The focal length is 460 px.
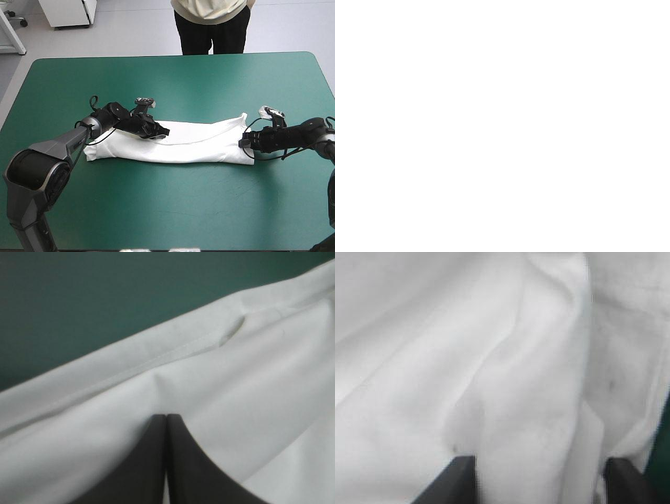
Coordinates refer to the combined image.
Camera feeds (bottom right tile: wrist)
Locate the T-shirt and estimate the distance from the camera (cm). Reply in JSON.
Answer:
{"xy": [381, 308], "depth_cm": 16.1}

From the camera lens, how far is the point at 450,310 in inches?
5.72

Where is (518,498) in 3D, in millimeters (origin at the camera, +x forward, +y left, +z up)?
(111, -4, -29)

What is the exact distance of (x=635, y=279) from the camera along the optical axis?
0.115 m

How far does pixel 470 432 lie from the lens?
0.129 metres

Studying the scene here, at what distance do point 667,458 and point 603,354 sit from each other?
3.1cm

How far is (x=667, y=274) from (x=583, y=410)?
40 millimetres

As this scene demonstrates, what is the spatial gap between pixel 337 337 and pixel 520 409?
8.5cm

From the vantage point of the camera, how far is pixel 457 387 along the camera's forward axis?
0.461 feet

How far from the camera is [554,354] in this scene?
0.116 metres

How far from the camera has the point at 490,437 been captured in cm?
11.7

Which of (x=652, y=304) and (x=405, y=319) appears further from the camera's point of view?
(x=405, y=319)

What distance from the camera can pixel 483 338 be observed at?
5.42 inches

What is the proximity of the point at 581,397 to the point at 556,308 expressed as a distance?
0.024m

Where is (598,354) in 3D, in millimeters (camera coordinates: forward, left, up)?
(122, -26, 6)

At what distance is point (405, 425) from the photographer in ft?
0.469

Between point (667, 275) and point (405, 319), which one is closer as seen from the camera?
point (667, 275)
